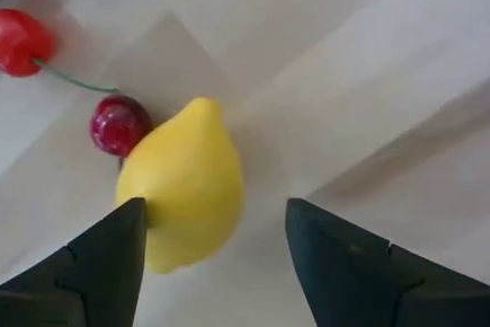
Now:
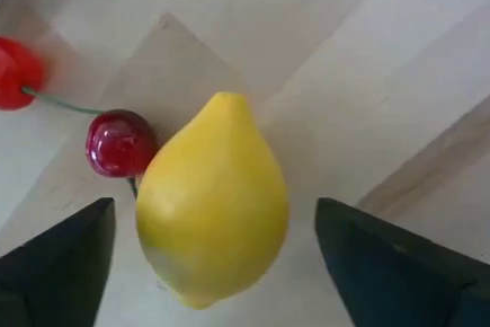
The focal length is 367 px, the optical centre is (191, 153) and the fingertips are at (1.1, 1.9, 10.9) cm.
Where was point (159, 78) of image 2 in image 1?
[156, 66]
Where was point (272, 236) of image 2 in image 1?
[228, 221]
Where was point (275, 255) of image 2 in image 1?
[229, 236]
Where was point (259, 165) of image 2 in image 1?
[224, 166]
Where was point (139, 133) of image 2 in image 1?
[137, 118]
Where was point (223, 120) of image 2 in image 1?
[197, 124]
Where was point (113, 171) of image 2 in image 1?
[111, 150]
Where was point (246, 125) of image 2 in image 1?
[216, 130]
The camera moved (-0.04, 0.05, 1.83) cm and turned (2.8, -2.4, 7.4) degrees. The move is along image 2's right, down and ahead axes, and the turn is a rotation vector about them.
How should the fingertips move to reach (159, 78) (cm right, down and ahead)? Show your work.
In image 1: (156, 66)
Lens distortion: small
With the camera's turn undone = (156, 66) rotated by (-2.8, 2.4, -7.4) degrees = (162, 89)
Disparity in y = 89 - 78 = 11 px
Pixels from centre = 89 - 153 = -64 px
Depth = (focal length * move down - pixels from centre * move ahead) / disparity = (367 * 0.05 - (-64) * 1.83) / 11 = (18.35 - (-117.12)) / 11 = 135.47 / 11 = 12.3 cm
Right of the camera = (x - centre x) * depth / focal length = (159 - 191) * 12.3 / 367 = -1.1 cm
Down from the camera = (y - centre y) * depth / focal length = (78 - 153) * 12.3 / 367 = -2.5 cm
From the fingertips = (right, down, depth) - fingertips = (-1.1, -2.5, 12.3) - (1.1, 1.9, 10.9) = (-2.2, -4.4, 1.4) cm
Between the fingers? no
